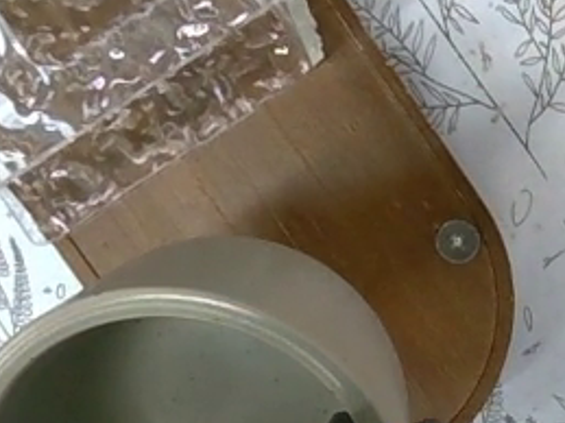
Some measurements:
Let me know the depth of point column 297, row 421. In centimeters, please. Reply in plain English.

From the lens, point column 297, row 421 is about 16.9 centimetres away.

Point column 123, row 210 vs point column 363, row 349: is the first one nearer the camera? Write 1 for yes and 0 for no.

0

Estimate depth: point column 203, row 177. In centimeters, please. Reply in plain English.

The estimated depth of point column 203, row 177 from the camera is 25.5 centimetres.

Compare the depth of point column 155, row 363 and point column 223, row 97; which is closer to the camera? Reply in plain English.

In the comparison between point column 155, row 363 and point column 223, row 97, the closer to the camera is point column 155, row 363.

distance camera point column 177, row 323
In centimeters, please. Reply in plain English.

The distance between the lens and point column 177, row 323 is 16.8 centimetres.

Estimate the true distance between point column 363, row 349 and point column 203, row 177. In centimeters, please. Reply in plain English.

Measured point to point, point column 363, row 349 and point column 203, row 177 are 12.3 centimetres apart.

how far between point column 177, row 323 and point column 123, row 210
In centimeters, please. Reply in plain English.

The actual distance between point column 177, row 323 and point column 123, row 210 is close to 9.4 centimetres.

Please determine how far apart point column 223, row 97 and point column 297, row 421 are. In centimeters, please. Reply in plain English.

Straight-line distance, point column 223, row 97 to point column 297, row 421: 10.8 centimetres.

